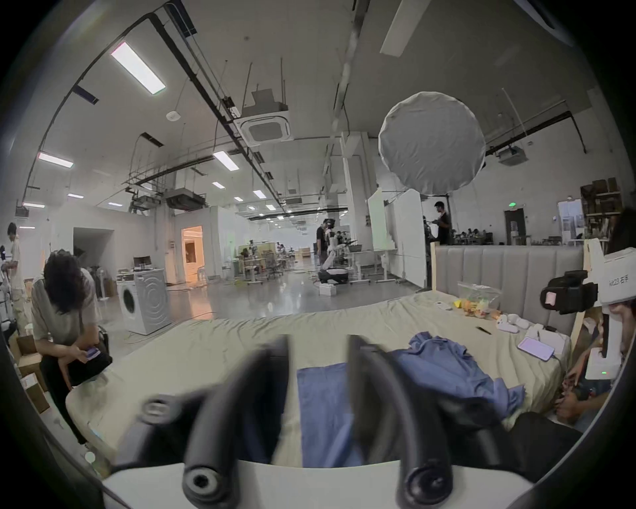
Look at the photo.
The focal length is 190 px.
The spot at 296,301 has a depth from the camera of 3.314 metres.
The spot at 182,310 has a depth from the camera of 2.996 metres.
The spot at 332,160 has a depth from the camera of 7.277 metres.
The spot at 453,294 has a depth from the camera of 1.083 metres.
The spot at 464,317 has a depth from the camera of 0.762 metres.
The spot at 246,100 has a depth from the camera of 3.899 metres.
